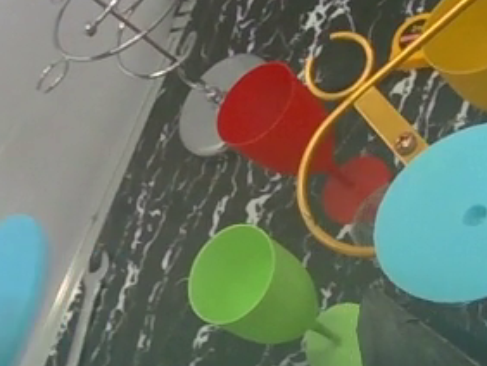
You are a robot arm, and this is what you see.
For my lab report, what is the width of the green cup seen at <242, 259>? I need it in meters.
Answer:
about 0.102m
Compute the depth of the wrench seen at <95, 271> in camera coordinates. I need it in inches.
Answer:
about 38.5in
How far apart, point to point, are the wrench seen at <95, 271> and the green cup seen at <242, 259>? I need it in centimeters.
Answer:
about 40.1cm
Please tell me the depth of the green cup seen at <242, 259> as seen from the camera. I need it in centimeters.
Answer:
about 60.9cm
